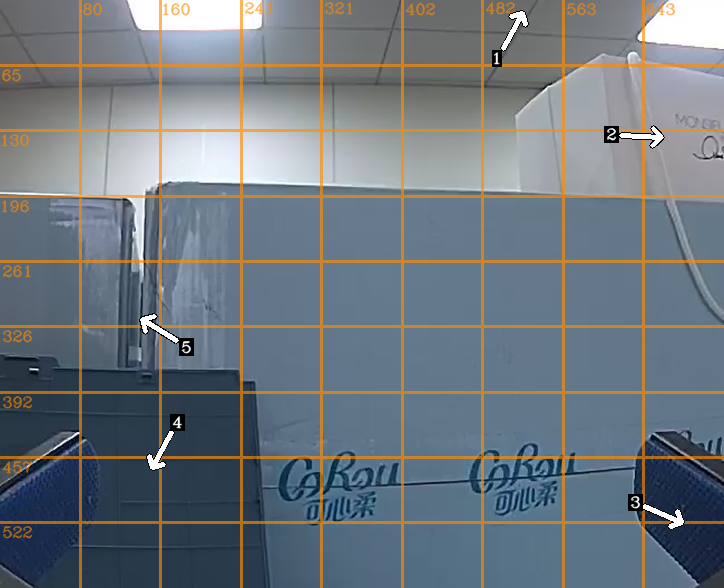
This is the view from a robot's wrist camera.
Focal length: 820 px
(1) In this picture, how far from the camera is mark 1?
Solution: about 3601 mm
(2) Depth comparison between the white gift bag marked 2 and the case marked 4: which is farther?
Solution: the white gift bag
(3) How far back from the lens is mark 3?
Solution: about 108 mm
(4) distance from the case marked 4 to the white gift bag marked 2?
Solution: about 329 mm
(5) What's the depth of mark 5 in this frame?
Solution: about 369 mm
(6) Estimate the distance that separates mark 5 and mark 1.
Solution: about 3576 mm
